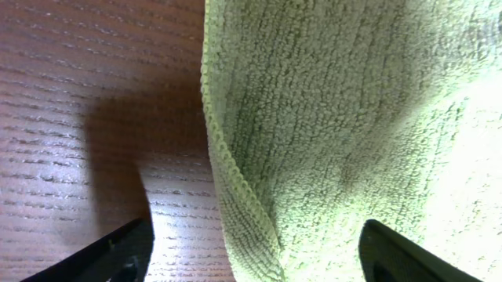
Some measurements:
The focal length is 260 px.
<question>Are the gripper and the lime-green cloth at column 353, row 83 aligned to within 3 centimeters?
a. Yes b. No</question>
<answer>b. No</answer>
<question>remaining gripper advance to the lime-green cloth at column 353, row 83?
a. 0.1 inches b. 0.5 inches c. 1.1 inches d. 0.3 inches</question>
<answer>c. 1.1 inches</answer>
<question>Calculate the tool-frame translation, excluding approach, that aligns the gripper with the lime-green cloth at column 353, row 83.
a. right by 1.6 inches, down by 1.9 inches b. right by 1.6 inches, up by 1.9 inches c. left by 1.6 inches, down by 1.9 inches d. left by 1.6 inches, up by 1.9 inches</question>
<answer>b. right by 1.6 inches, up by 1.9 inches</answer>
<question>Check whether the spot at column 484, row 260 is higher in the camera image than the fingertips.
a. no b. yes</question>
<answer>a. no</answer>
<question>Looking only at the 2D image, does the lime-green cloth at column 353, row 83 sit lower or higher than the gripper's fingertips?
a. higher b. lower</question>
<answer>a. higher</answer>
